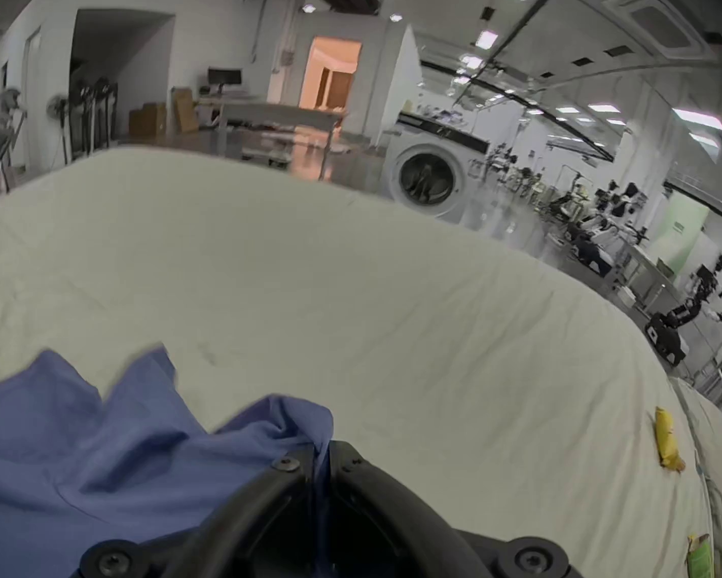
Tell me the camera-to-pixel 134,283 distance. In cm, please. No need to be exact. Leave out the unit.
27
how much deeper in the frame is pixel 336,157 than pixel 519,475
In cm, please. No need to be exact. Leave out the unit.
413
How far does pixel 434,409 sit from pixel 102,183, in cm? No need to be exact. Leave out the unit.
83
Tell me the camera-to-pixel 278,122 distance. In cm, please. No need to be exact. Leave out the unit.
155
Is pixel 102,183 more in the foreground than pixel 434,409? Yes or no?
no
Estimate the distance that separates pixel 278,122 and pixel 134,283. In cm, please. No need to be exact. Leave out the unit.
165
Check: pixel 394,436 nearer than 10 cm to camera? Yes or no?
no
